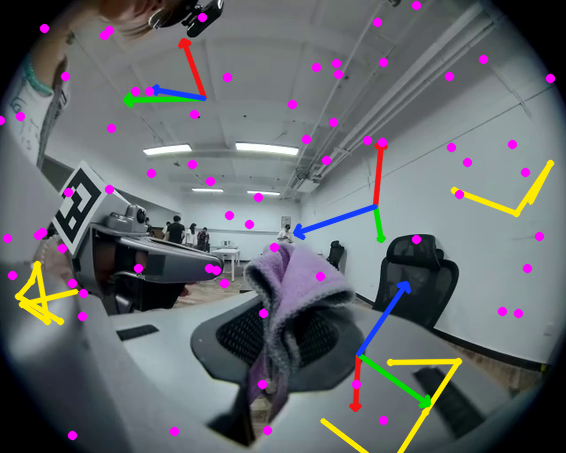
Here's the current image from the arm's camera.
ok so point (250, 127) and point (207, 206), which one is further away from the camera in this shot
Point (207, 206).
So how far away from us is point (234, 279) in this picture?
10.6 ft.
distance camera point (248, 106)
6.7 ft.
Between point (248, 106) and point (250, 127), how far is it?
1.8 ft.
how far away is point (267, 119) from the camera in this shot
7.8 ft.
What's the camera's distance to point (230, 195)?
17.7 ft.
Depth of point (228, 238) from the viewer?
17.2 ft.
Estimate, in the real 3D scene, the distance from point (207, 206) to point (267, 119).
13.9 ft.
